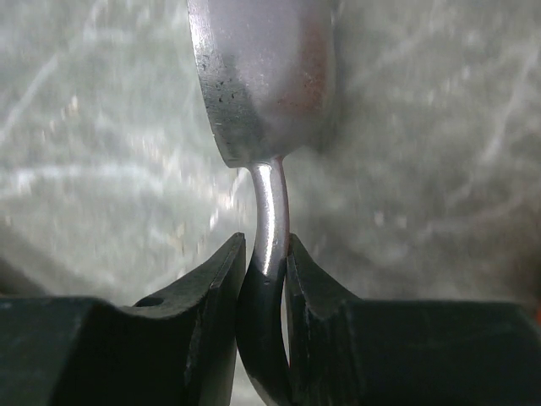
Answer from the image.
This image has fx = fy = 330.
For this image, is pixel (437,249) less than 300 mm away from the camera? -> Yes.
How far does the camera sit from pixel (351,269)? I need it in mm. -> 171 mm.
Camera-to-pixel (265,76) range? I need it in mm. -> 92 mm.
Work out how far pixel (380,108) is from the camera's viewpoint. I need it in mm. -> 154 mm.
